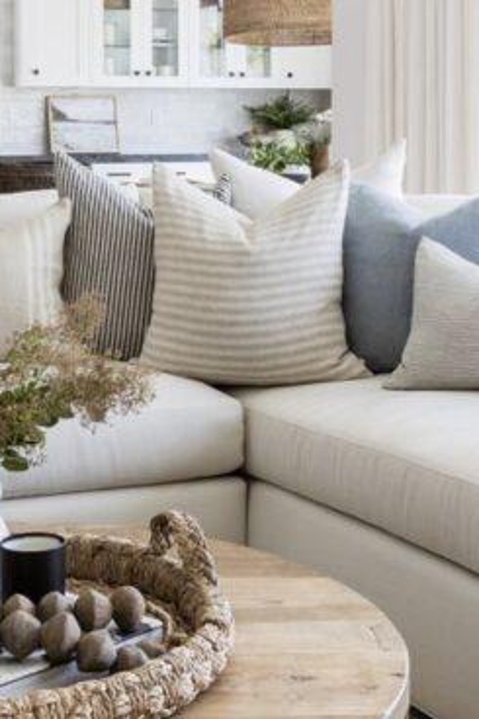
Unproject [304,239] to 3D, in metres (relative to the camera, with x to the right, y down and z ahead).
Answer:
(0.15, -0.28, 3.38)

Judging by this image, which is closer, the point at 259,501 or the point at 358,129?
the point at 259,501

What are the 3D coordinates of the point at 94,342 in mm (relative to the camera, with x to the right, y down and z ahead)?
(-349, -41, 3569)

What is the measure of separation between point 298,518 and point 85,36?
6.19 meters

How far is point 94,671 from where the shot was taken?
63.3 inches

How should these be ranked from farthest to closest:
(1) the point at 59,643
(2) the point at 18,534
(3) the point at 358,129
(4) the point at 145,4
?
(4) the point at 145,4, (3) the point at 358,129, (2) the point at 18,534, (1) the point at 59,643

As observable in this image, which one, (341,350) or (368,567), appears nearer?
(368,567)

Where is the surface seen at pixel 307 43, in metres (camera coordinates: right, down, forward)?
(0.29, -1.33, 6.12)

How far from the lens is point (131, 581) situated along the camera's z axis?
1983 millimetres

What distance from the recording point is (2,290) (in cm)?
344

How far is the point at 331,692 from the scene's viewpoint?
1570mm

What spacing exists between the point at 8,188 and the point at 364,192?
113 inches

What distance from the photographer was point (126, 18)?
28.9 ft

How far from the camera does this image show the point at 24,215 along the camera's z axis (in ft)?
12.2

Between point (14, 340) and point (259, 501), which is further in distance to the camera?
point (259, 501)

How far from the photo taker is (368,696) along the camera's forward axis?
155 cm

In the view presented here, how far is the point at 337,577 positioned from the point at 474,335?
584 millimetres

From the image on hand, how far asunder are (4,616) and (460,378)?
160 centimetres

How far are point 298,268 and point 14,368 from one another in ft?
5.35

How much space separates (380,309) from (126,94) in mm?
6030

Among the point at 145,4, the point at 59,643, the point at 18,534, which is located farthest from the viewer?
the point at 145,4

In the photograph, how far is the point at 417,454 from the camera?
2.62 meters

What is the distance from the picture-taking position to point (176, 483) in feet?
10.5
